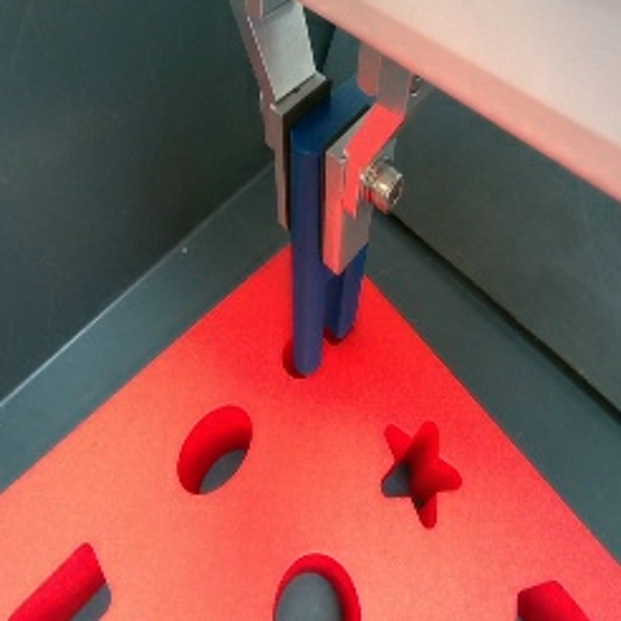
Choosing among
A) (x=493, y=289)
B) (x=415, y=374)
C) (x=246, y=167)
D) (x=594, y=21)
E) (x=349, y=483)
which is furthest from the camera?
(x=246, y=167)

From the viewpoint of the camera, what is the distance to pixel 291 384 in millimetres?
196

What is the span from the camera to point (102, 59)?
0.21 meters

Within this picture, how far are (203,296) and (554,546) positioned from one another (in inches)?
8.75

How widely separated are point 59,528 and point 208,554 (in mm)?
64

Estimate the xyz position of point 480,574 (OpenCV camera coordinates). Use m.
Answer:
(0.071, 0.083, 0.166)

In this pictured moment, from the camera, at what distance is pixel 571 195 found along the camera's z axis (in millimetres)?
250

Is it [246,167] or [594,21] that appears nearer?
[594,21]

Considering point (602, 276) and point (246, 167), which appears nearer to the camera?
point (602, 276)

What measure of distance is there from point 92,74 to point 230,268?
0.12 metres

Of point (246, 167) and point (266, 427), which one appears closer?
point (266, 427)

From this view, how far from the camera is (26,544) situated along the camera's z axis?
159mm

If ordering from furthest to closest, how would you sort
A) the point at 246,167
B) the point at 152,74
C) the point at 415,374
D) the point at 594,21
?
the point at 246,167, the point at 152,74, the point at 415,374, the point at 594,21

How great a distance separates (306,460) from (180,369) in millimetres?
71

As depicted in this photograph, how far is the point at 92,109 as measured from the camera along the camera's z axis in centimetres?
21.8

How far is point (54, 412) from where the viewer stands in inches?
9.10

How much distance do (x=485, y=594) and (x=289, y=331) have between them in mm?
124

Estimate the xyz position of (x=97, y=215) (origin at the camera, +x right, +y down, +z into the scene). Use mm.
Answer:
(-132, -44, 240)

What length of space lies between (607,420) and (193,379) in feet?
0.84

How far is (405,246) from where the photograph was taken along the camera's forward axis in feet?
0.99

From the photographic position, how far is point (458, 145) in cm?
28.0

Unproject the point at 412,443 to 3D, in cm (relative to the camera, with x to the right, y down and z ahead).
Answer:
(5.1, 4.9, 19.7)

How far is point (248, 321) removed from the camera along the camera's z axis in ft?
0.69
